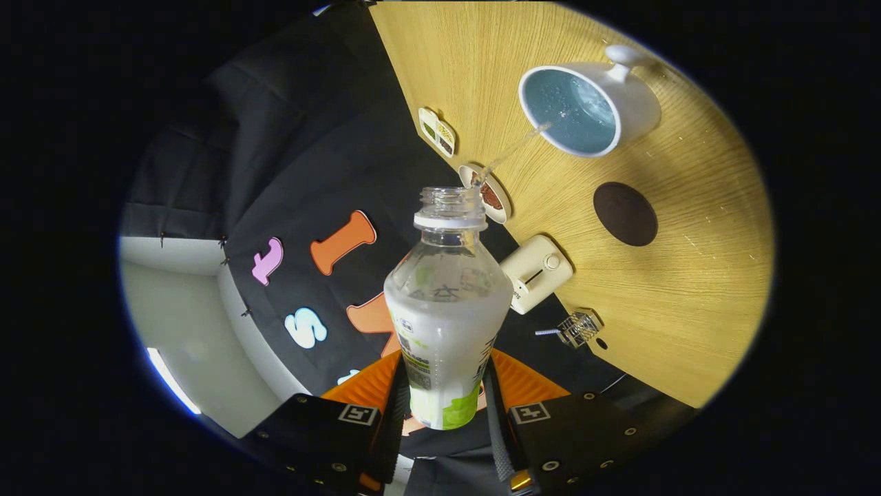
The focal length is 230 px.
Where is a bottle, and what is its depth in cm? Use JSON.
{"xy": [448, 288], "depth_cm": 8.7}
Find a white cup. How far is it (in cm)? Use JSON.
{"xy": [592, 135], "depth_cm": 11.8}
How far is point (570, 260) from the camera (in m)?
0.423
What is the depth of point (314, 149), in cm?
83.6
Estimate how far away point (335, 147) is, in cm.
82.5
